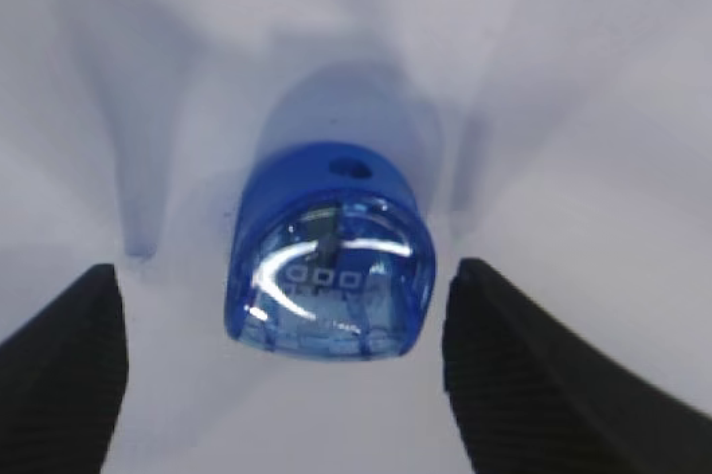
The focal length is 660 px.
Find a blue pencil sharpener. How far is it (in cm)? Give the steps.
Pixel: (332, 265)
Endpoints: (319, 359), (350, 145)
Span in the image = sqrt((350 - 319)**2 + (359 - 145)**2) = 216 px
Physical span ~ 4.1 cm
Distance = focal length * physical span / span in the image = 660 * 4.1 / 216 = 12.5 cm
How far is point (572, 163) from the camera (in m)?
0.129
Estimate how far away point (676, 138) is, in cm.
12.7
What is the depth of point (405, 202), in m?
0.115
